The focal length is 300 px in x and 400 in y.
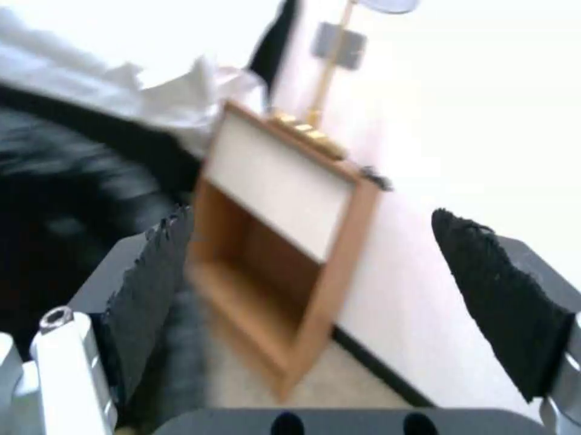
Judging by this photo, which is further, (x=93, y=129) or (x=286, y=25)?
(x=286, y=25)

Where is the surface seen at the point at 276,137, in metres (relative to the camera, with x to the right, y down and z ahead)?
(-0.033, -0.141, 0.677)

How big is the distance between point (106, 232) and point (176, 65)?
0.41 m

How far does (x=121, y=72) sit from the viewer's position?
0.54m

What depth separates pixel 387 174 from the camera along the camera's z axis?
38.23 inches

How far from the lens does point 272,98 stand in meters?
1.14

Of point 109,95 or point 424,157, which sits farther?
point 424,157

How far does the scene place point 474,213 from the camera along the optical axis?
859 millimetres

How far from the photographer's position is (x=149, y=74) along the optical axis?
55.0cm

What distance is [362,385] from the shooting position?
2.975 feet

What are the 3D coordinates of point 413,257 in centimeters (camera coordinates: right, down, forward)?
(38.9, 9.1, 93.3)

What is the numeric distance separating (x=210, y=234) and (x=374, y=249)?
0.53 metres

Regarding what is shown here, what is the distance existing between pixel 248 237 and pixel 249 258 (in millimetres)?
55

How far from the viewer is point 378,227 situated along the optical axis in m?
0.98

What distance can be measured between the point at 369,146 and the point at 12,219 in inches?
36.58

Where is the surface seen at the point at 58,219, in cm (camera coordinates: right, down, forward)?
(-17.8, 0.0, 22.5)

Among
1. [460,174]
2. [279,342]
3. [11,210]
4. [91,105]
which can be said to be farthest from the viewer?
[460,174]

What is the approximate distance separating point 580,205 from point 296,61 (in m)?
0.91

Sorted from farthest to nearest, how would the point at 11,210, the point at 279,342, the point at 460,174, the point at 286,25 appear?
the point at 286,25
the point at 460,174
the point at 279,342
the point at 11,210

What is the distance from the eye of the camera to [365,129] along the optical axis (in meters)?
1.00

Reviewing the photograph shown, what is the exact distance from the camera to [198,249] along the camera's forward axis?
2.783 feet

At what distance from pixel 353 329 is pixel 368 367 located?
4.05 inches

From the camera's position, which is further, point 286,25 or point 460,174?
point 286,25
